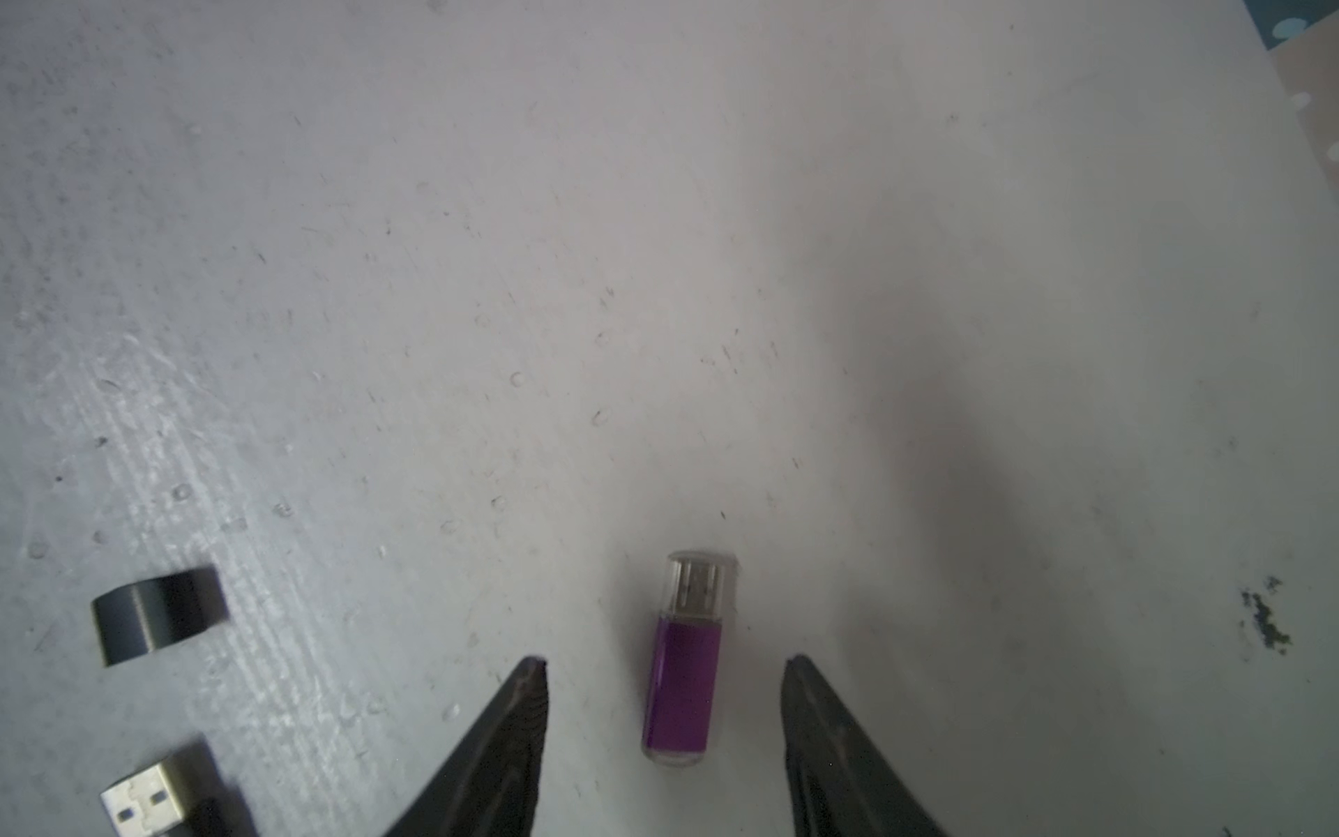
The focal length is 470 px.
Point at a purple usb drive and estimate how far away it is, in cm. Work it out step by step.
Location: (694, 597)
Opposite edges: (654, 655), (716, 663)
Size in pixels = sqrt((716 - 654)**2 + (663 - 655)**2) = 63 px
Real size ~ 1.7 cm
Distance = focal length * real size / size in pixels = 470 * 1.7 / 63 = 12.7 cm
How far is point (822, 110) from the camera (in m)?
0.158
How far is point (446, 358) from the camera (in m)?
0.126
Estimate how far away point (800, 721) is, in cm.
8.3
